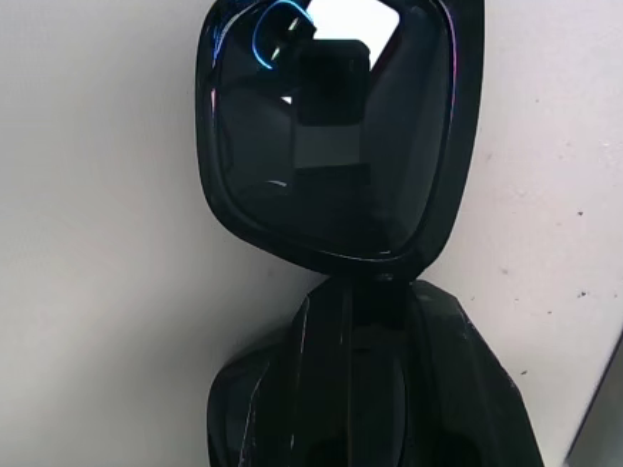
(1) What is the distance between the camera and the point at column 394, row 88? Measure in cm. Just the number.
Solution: 11.1
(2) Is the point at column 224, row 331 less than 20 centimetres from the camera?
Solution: yes
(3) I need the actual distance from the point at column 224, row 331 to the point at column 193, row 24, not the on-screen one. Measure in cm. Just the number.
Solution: 7.4
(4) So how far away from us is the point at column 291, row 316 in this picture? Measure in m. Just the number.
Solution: 0.146
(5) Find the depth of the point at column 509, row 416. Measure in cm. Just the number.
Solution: 8.2
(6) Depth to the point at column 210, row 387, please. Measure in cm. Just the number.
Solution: 15.1
